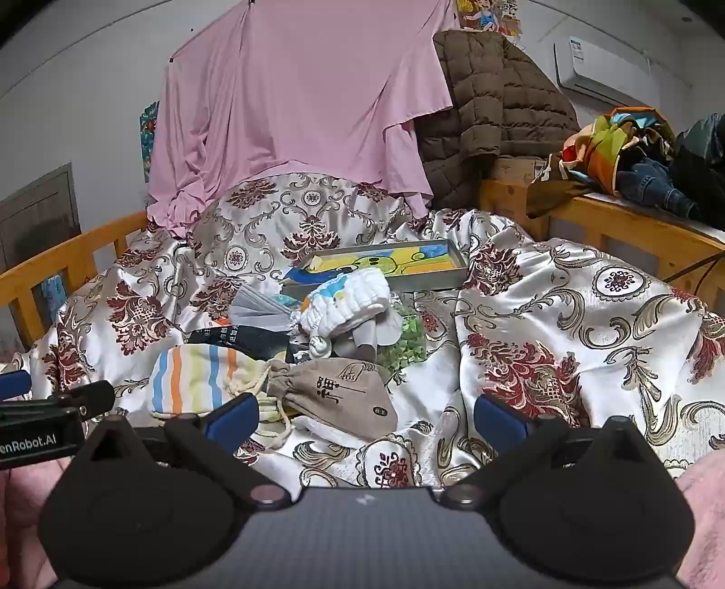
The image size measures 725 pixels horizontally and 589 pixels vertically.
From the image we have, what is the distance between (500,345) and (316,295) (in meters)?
0.253

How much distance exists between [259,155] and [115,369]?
1.129 metres

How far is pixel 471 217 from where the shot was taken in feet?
2.616

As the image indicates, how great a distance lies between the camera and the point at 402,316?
443 millimetres

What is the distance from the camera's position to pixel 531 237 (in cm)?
72.2

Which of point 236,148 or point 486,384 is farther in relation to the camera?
point 236,148

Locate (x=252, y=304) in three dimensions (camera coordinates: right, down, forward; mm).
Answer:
(-170, -16, 480)

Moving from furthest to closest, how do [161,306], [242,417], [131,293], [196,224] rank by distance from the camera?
[196,224]
[161,306]
[131,293]
[242,417]

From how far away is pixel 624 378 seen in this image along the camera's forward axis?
0.240 m

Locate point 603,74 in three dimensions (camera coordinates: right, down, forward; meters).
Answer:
(1.260, -1.284, 1.095)

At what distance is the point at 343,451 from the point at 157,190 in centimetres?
140.4

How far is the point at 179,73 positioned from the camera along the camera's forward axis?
1.024 metres

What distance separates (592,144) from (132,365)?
0.896 meters

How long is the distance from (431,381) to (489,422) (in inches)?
11.43

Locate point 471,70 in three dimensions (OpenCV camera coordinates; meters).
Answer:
(0.320, -0.748, 0.795)

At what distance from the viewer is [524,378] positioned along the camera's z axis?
344mm

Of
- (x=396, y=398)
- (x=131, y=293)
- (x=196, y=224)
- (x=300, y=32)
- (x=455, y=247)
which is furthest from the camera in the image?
(x=300, y=32)

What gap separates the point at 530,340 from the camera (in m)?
0.409

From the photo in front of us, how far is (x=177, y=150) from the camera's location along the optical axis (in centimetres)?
115.3

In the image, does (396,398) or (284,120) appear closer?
(396,398)

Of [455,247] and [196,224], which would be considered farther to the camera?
[196,224]

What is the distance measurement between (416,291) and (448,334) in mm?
155

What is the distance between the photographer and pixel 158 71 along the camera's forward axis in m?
1.017
